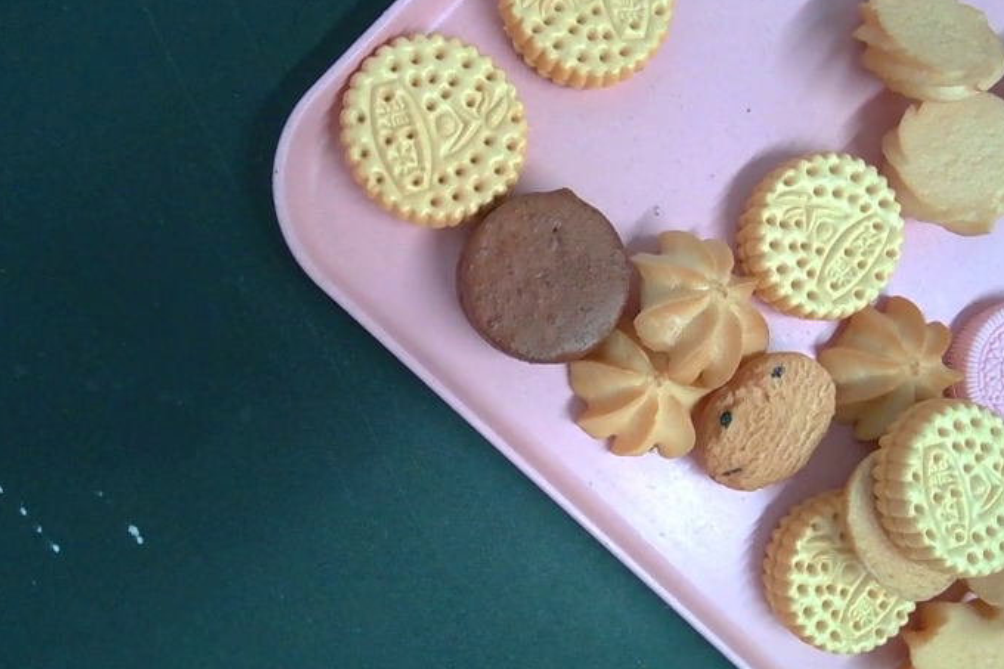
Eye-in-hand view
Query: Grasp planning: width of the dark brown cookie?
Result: Maybe 4.4 cm.
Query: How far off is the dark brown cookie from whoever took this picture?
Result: About 16.1 cm.
